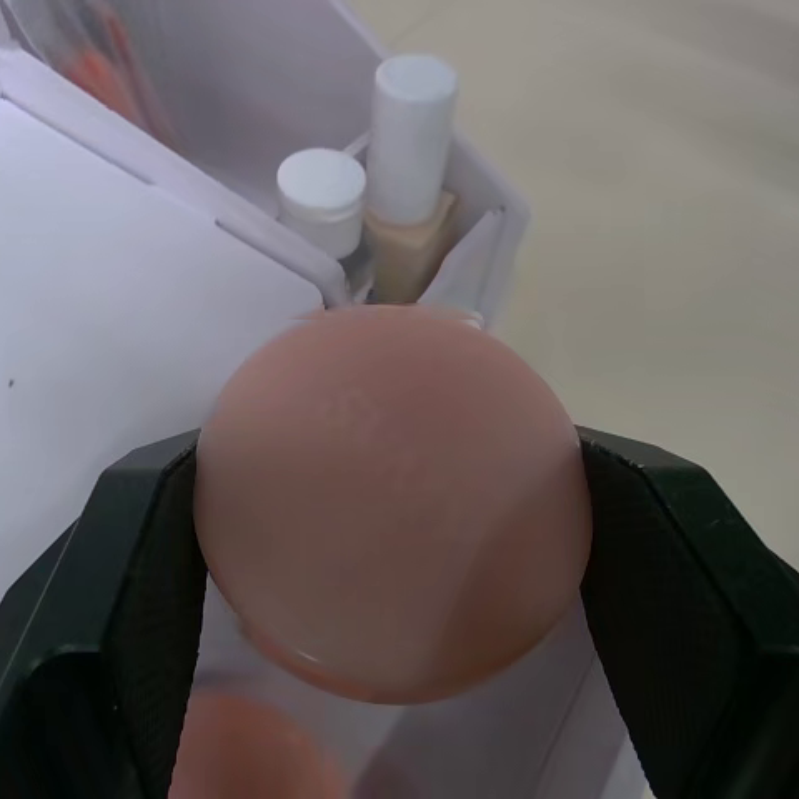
### As the frame is displayed, does the white cap seen at (415, 99) sit down or up from the round pink makeup sponge?
up

### In terms of width, is the round pink makeup sponge smaller than 8.5 cm? True or false?
true

### When the round pink makeup sponge is the comparison point, does the white cap seen at (415, 99) sit farther from the camera or closer to it?
farther

